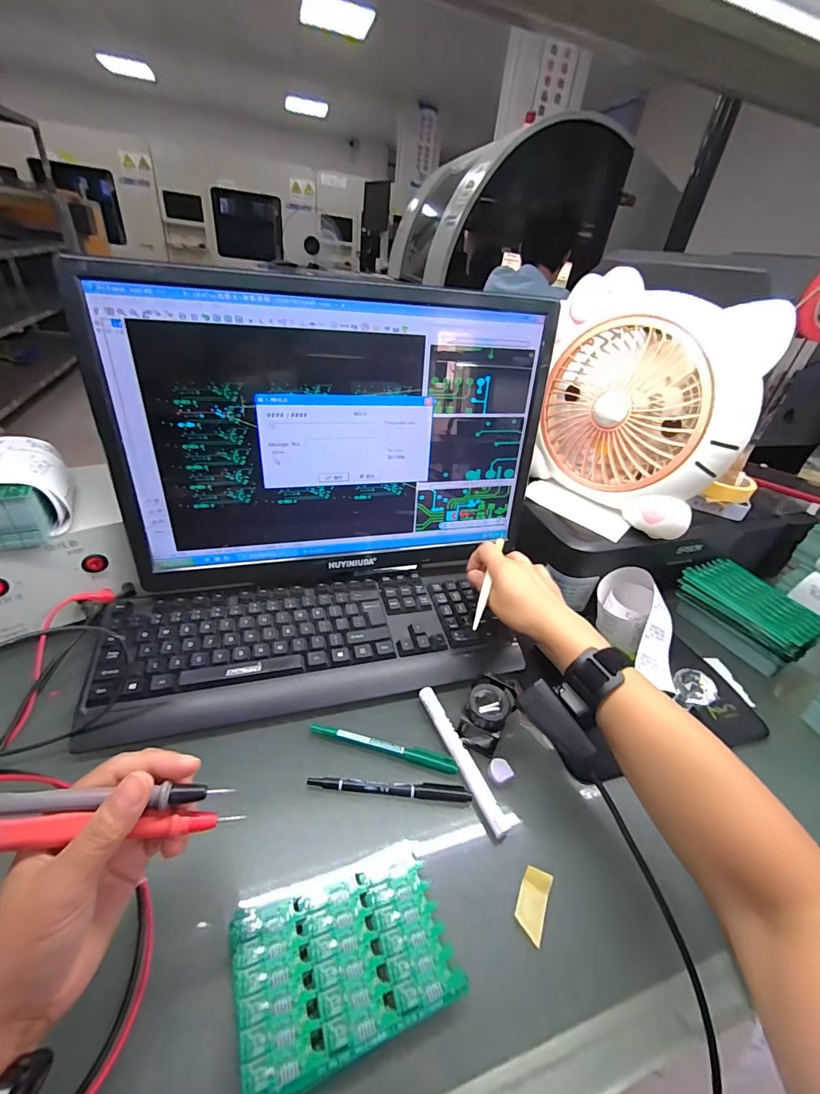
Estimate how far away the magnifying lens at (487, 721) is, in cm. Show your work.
Edge pixels: (499, 678), (472, 751)
Physical size ~ 7.4 cm
Size in the image = sqrt((499 - 472)**2 + (751 - 678)**2) = 78 px
Focal length ~ 420 px
Distance from the camera = focal length * physical size / size in the image = 420 * 7.4 / 78 = 39.8 cm
